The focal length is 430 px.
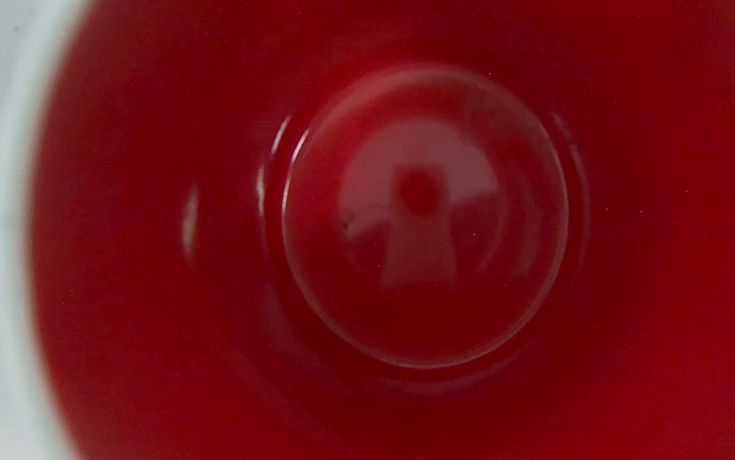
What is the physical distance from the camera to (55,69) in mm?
55

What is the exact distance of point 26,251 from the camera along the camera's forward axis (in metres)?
0.05

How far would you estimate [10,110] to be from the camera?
0.429 feet

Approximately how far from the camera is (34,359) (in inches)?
2.01

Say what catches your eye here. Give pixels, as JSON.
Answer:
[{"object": "red-lined mug", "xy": [426, 217]}]

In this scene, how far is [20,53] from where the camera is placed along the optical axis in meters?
0.13
